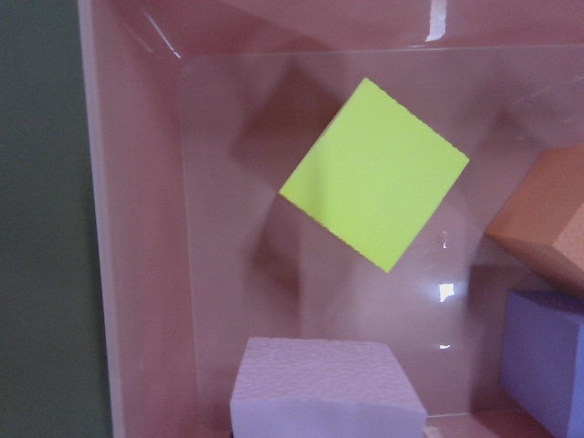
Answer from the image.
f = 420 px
Q1. Next, the distance between the point at <203, 247> and the point at <297, 211>. [cm]
A1. 5.9

Q2. Which is more close to camera, the point at <157, 287> or the point at <203, 247>?
A2. point at <157, 287>

Q3. Check which of the point at <469, 31> and the point at <145, 395> is farther from the camera.
A3. point at <469, 31>

Q4. How far is the point at <528, 415> away from the point at <469, 31>? [cm]
A4. 22.6

Q5. Depth to the point at <297, 211>, please. [cm]
A5. 24.9

Q6. distance camera the point at <528, 415>
[cm]
A6. 25.4

Q7. Depth reading at the point at <461, 252>? [cm]
A7. 25.4

Q8. If I drew a straight line from the point at <145, 395> to the point at <461, 252>, how long would it be? [cm]
A8. 18.8

